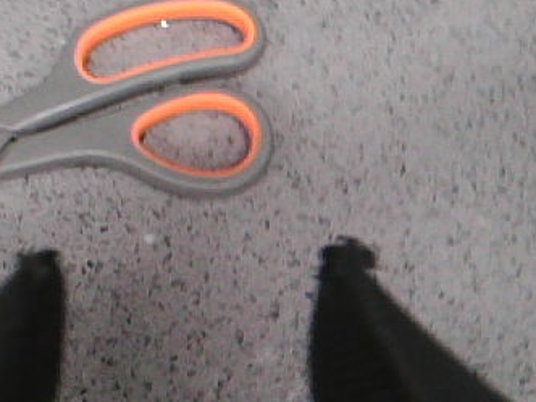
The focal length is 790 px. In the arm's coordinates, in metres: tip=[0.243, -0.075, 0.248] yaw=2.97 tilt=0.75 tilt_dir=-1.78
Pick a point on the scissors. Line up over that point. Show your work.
Scissors: pixel (57, 125)
Where the gripper would land: (159, 365)
Offset right in the picture ≈ -0.038 m
Offset up in the picture ≈ 0.077 m
Picture right, in the arm's axes = (cos(yaw), sin(yaw)) = (cos(2.97), sin(2.97)) = (-0.985, 0.171)
Picture up, in the arm's axes = (-sin(yaw), cos(yaw)) = (-0.171, -0.985)
Move = offset right · picture right + offset up · picture up = -0.038 · (-0.985, 0.171) + 0.077 · (-0.171, -0.985) = (0.024, -0.082) m
New position = tip + move = (0.243, -0.075) + (0.024, -0.082) = (0.267, -0.157) m
Distance to move = √(0.024² + (-0.082)²) = 0.085 m
Lined up before the move (within 0.02 m)? 0.085 ≥ 0.02, so no
